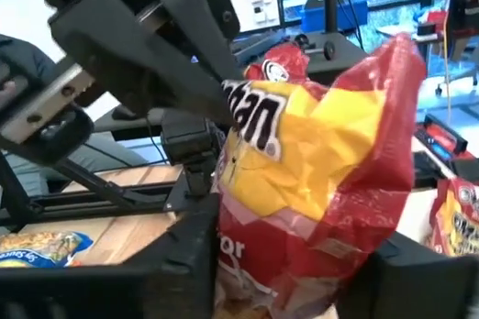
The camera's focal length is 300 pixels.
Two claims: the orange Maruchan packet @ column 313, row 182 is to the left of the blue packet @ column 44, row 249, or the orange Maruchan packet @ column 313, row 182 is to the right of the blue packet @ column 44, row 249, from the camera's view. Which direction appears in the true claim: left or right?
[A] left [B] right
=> B
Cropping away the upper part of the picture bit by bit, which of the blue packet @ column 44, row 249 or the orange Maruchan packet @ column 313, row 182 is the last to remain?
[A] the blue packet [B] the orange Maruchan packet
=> A
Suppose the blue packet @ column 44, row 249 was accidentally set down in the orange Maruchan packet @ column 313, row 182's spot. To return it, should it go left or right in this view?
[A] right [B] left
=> B
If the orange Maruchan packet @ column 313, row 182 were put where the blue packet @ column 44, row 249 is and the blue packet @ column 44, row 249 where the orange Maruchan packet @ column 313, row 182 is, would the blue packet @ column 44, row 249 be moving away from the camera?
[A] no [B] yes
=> A
